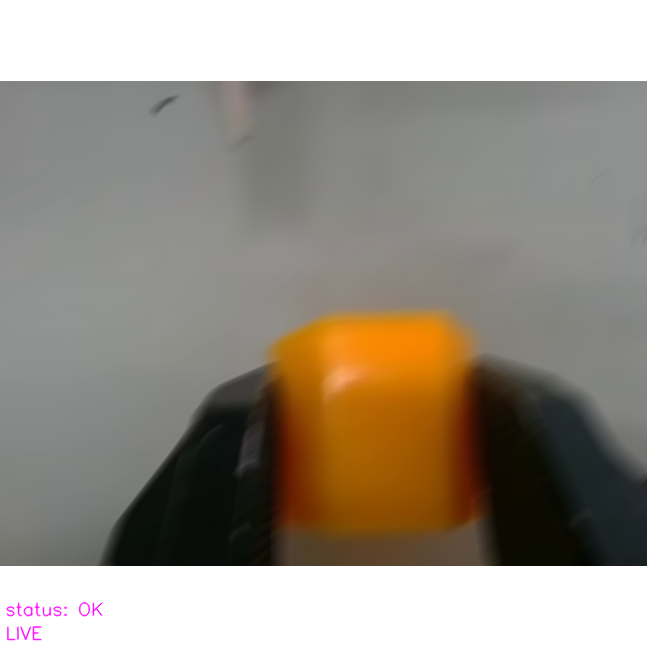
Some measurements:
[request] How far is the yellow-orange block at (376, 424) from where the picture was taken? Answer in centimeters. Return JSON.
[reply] {"answer_cm": 8.4}
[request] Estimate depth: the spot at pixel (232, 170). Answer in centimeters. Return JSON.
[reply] {"answer_cm": 12.4}
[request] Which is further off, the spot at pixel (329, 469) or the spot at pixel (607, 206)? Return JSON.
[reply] {"answer": "spot at pixel (607, 206)"}
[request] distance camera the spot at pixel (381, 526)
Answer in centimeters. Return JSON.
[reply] {"answer_cm": 8.3}
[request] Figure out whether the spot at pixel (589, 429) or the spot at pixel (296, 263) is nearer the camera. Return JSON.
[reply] {"answer": "spot at pixel (589, 429)"}
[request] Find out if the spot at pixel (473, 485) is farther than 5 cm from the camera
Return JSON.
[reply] {"answer": true}
